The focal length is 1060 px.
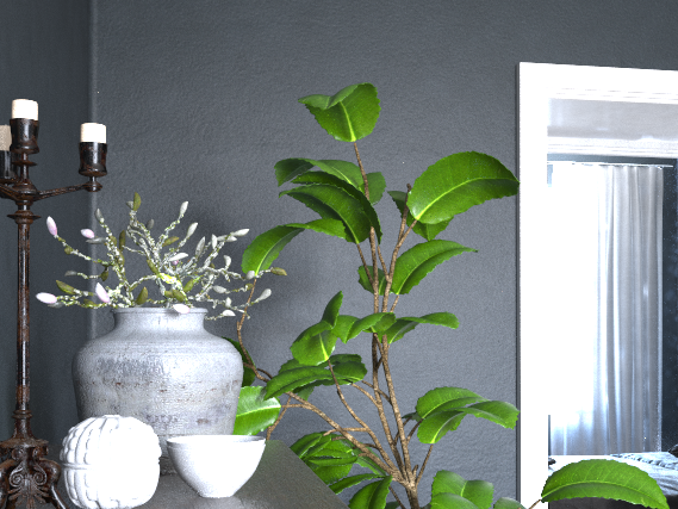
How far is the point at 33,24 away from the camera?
213cm

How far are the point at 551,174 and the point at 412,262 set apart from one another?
6448 mm

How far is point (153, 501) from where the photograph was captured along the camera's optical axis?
122 centimetres

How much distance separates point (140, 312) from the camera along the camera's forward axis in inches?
59.4

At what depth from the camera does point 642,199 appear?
8.42 metres

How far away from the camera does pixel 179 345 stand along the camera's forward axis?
147 centimetres

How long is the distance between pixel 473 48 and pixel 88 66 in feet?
4.01

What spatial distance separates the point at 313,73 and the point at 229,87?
273mm

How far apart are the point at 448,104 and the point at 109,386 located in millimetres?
2237

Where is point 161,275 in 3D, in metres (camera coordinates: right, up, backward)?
(-0.26, -0.03, -1.56)

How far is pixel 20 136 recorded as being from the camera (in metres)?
1.08

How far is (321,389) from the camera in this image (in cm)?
334

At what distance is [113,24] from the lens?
11.0ft

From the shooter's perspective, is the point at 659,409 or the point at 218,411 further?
the point at 659,409

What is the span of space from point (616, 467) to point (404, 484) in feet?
1.50

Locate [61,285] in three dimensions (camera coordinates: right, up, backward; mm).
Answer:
(-373, -43, -1449)

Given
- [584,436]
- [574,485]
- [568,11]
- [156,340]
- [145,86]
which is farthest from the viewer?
[584,436]

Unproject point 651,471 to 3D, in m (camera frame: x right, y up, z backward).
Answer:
(1.81, -1.26, -5.98)

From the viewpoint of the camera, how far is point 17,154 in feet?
3.74

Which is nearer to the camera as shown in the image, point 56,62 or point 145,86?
point 56,62

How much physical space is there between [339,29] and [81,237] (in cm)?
107

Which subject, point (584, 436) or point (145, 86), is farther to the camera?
point (584, 436)

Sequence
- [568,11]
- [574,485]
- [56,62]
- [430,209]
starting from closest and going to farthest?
[574,485]
[430,209]
[56,62]
[568,11]
